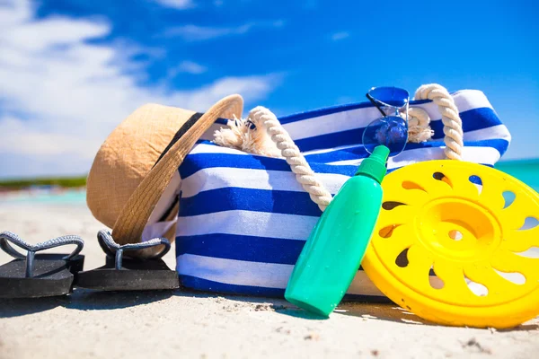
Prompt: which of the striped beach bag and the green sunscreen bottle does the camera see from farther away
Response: striped beach bag

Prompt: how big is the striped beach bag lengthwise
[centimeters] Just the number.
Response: 45.0

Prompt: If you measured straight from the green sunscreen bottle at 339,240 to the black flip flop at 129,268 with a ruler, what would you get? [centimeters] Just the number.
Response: 26.6

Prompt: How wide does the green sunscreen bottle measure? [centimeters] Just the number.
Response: 6.1

